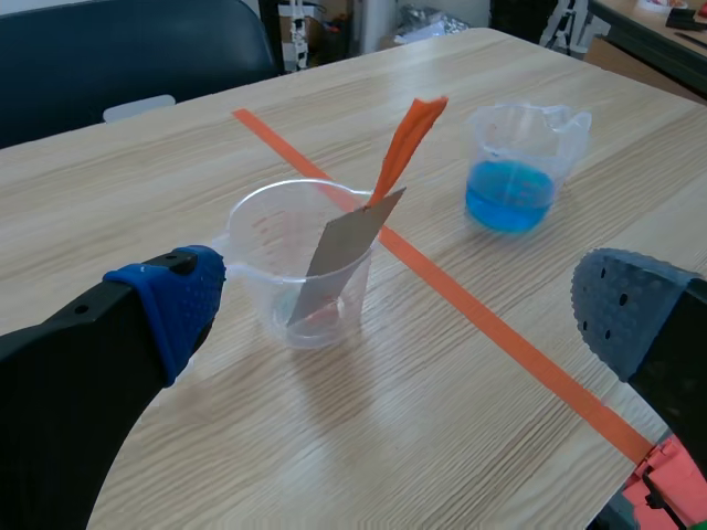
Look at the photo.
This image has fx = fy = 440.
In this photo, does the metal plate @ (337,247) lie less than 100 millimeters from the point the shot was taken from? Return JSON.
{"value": false}

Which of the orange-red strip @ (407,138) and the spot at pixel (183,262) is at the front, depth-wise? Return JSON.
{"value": "spot at pixel (183,262)"}

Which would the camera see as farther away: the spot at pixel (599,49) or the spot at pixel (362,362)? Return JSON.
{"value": "spot at pixel (599,49)"}

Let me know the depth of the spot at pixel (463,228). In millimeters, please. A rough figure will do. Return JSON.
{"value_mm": 399}

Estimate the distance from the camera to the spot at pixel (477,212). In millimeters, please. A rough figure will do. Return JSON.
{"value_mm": 396}

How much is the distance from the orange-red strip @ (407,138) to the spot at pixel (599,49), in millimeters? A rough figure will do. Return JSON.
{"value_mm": 1023}

